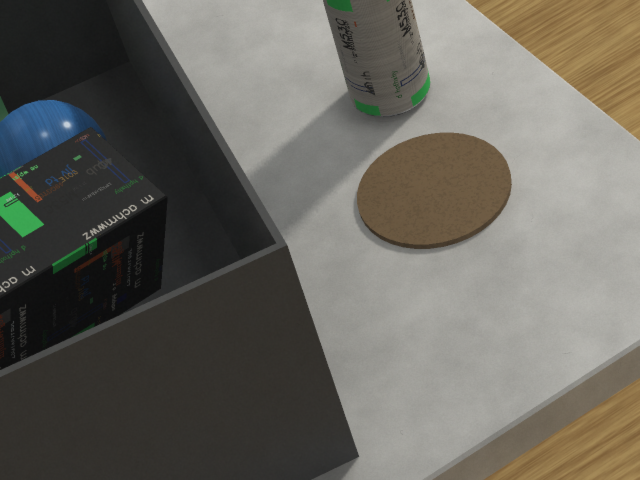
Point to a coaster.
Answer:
[434,190]

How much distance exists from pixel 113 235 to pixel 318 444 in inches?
6.43

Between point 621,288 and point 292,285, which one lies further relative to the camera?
point 621,288

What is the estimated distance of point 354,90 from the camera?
1.17 metres

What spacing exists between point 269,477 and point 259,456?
19 mm

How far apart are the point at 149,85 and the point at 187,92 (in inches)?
9.10

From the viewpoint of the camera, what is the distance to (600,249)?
106.3cm

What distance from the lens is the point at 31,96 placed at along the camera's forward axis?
1.26 meters

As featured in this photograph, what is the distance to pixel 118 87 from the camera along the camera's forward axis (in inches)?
49.46

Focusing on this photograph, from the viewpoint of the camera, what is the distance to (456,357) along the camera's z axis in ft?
3.38

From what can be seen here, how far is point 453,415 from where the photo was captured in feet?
3.29

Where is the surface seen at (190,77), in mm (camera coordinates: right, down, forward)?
(-88, -110, 1251)

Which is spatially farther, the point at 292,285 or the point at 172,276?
the point at 172,276

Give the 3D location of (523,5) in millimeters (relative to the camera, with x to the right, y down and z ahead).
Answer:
(258, -297, 2334)

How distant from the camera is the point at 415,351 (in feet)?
3.42

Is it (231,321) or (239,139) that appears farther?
(239,139)

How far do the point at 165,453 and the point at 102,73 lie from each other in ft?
1.34

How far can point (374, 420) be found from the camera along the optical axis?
1.01 m
